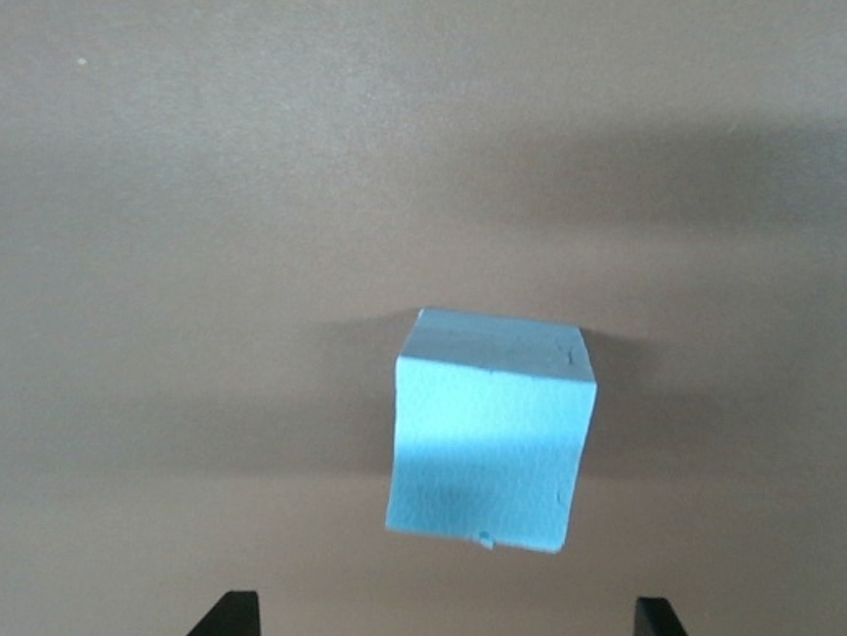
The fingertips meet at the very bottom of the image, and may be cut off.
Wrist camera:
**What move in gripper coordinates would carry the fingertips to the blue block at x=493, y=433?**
right by 1.2 cm, up by 4.9 cm, forward by 2.4 cm

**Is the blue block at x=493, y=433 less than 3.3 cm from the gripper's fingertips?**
no

